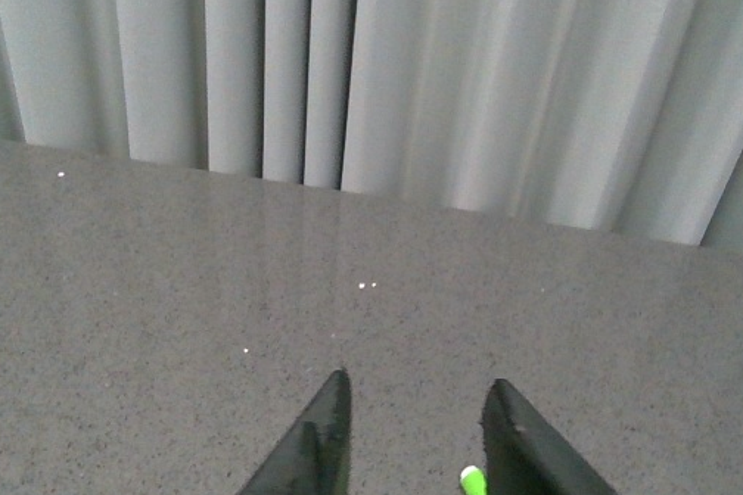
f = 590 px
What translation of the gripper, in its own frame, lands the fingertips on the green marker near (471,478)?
right: 5.7 centimetres, then down: 22.7 centimetres, then forward: 16.9 centimetres
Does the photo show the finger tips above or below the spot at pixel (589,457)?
above
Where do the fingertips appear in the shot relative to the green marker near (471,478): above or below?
above
